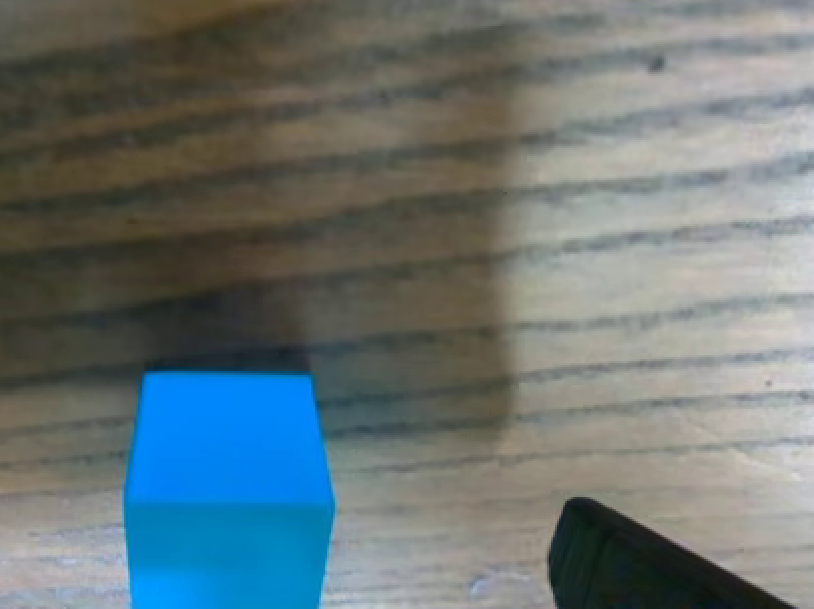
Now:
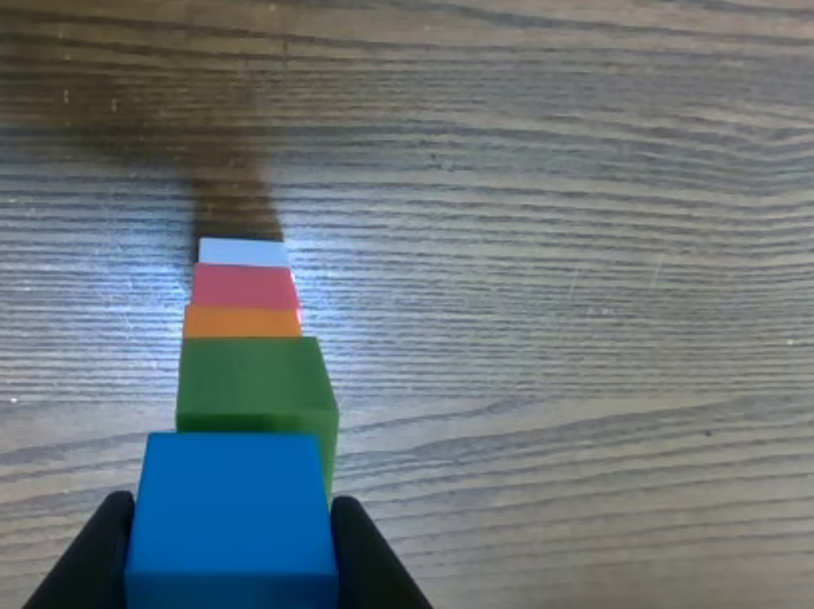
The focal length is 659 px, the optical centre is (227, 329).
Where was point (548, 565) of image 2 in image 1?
hidden
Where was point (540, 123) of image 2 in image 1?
out of view
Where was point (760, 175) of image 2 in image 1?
out of view
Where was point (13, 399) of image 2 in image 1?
out of view
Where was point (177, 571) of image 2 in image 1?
on the gripper
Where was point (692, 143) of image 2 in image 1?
out of view
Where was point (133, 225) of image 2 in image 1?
out of view
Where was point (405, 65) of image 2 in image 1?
out of view
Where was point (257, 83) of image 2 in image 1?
out of view
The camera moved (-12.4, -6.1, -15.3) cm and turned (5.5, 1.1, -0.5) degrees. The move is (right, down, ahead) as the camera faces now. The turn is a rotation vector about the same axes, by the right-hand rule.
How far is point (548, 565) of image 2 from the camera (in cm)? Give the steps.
In image 1: hidden, so can't triangulate
Depth by eye ≈ 26.1 cm
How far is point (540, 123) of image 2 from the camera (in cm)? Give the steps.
In image 1: out of view, so can't triangulate
Depth by eye ≈ 18.5 cm
